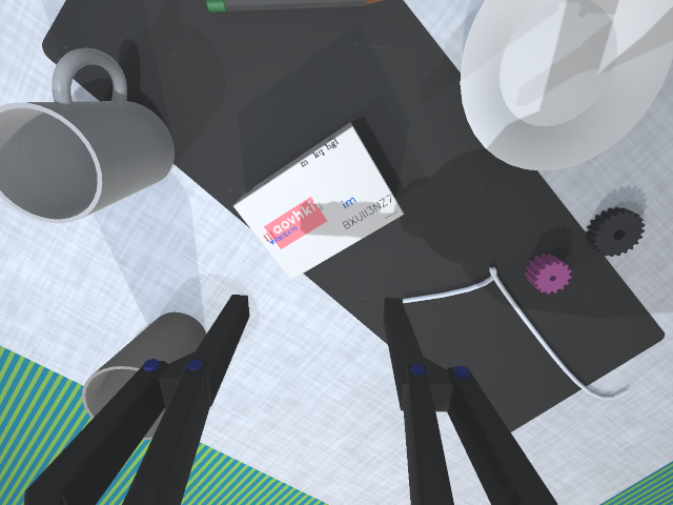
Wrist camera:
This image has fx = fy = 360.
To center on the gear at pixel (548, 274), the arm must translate right.
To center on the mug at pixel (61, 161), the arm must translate left.
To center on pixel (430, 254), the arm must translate right.
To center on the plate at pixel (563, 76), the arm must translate right.
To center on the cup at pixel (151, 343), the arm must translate left.
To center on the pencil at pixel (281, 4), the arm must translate left.
